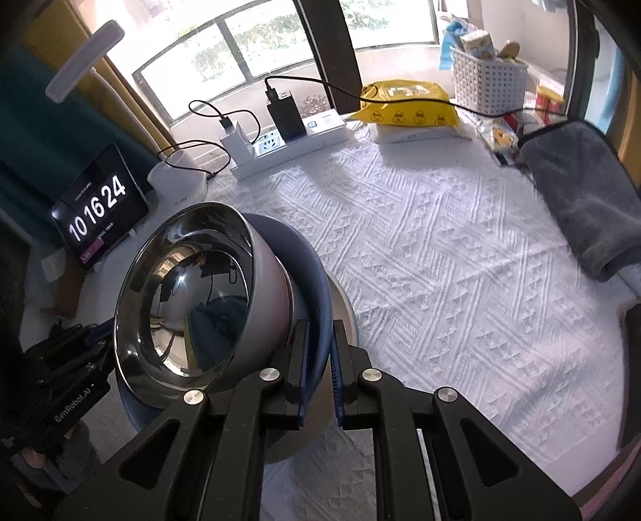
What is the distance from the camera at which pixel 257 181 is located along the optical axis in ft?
1.082

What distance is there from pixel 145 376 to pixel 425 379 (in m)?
0.183

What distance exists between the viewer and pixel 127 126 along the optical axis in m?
0.282

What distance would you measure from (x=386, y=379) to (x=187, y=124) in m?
2.043

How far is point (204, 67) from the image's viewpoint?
3.939ft

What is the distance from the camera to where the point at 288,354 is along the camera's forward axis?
3.55 inches

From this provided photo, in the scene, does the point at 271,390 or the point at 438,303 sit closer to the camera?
the point at 271,390

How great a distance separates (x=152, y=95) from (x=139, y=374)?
2017 mm

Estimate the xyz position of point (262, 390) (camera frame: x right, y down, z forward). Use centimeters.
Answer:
(-1.7, 4.0, 7.0)

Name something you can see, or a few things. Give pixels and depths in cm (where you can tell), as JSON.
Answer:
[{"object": "grey towel", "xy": [581, 192]}, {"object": "beige plate", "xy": [345, 309]}, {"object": "white basket", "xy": [489, 80]}, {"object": "steel bowl", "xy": [188, 293], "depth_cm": 14.6}, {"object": "yellow packet", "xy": [409, 104], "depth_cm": 24.2}]

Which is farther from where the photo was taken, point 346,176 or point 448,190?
point 346,176

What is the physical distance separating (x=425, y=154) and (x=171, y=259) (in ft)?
0.963

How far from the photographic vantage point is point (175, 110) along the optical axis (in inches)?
55.63

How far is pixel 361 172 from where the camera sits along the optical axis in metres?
0.280

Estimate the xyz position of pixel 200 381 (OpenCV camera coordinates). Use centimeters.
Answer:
(-6.3, 6.3, 11.1)

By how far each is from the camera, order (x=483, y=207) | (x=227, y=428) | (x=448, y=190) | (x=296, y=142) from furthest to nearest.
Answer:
(x=296, y=142)
(x=448, y=190)
(x=483, y=207)
(x=227, y=428)

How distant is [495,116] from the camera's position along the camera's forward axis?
230 millimetres

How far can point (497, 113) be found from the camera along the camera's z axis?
229 mm
